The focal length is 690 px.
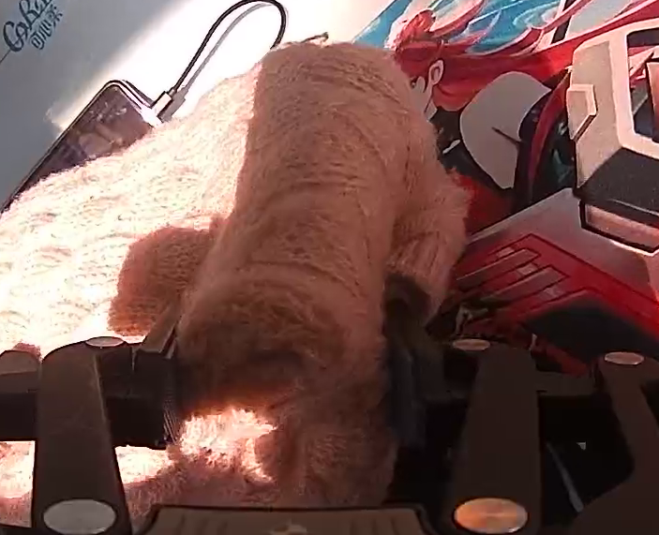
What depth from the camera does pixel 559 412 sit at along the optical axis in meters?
0.09

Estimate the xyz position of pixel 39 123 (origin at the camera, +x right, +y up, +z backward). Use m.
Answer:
(-0.201, 0.096, -0.449)

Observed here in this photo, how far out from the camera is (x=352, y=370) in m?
0.11

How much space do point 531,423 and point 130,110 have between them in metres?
0.41

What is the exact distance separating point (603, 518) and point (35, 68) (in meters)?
0.46

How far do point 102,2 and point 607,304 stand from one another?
38.5cm

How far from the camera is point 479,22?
0.28 metres

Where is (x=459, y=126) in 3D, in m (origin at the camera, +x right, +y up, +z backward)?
(0.047, 0.049, -0.242)

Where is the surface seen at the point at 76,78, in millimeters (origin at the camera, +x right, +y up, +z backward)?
(-171, 125, -440)

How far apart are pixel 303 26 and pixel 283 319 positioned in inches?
14.80

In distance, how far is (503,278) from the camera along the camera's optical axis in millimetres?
185

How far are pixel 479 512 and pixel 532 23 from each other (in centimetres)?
22.2

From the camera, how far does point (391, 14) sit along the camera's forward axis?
34.8 cm

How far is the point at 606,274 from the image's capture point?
15.9 cm

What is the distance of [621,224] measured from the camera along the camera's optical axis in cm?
16.3

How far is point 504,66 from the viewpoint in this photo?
24.2 cm

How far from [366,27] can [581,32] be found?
167 millimetres

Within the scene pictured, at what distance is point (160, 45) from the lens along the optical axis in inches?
17.38
